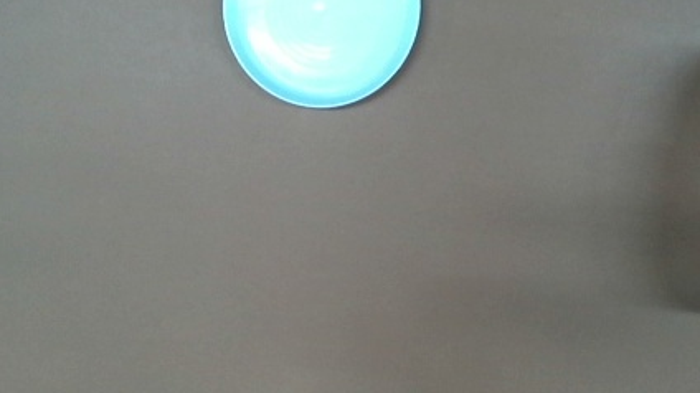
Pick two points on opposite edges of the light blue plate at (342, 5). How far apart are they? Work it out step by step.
Actual size ≈ 18.5 cm
Endpoints: (223, 5), (420, 5)
Size in pixels = 420 − 223 = 197 px
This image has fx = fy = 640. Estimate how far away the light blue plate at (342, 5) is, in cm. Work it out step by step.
Distance = focal length × actual size ÷ size in pixels = 640 × 18.5 ÷ 197 = 60.1 cm
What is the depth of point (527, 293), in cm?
64.2
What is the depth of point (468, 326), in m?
0.650
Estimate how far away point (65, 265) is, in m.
0.665
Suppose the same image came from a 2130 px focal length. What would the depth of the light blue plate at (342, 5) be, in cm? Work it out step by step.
Distance = focal length × actual size ÷ size in pixels = 2130 × 18.5 ÷ 197 = 200.0 cm
